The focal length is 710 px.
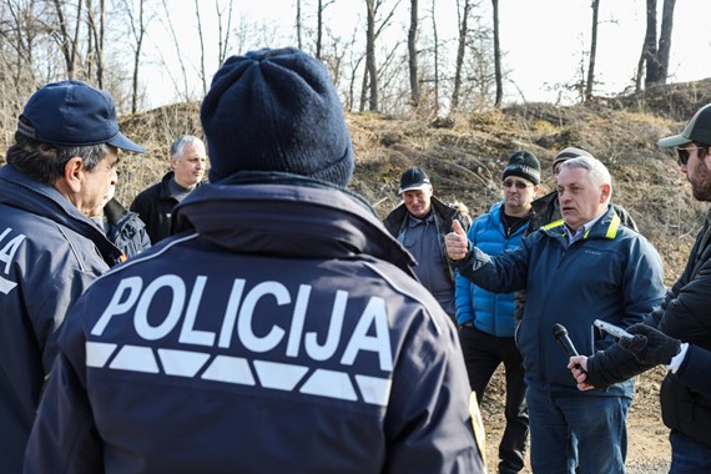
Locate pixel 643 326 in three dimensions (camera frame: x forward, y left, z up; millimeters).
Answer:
(2741, -1116, -346)

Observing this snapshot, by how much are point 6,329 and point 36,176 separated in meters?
0.53

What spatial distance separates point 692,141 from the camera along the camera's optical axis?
2.93 metres

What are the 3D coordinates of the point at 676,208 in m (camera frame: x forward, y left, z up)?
(11.92, -5.41, 0.47)

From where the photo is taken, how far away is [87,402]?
4.45ft

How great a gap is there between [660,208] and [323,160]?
11704 mm

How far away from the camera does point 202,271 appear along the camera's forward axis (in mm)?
1316

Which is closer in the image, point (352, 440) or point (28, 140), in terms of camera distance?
point (352, 440)

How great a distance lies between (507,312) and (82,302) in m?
3.86

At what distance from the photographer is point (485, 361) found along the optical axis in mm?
5094

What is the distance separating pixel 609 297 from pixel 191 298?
294 cm

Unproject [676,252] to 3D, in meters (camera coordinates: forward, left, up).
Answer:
(10.81, -4.91, -0.24)

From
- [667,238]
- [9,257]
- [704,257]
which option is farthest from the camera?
[667,238]

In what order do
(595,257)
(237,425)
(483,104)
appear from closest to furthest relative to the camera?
1. (237,425)
2. (595,257)
3. (483,104)

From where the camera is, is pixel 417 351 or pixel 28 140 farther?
pixel 28 140

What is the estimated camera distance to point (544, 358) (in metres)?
3.82

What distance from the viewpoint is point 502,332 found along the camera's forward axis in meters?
4.91

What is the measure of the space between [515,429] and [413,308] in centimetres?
414

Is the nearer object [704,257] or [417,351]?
[417,351]

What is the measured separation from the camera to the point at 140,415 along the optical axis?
4.08 feet

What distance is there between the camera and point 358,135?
1342 centimetres

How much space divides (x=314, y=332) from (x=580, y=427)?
114 inches

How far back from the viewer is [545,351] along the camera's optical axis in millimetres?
3810
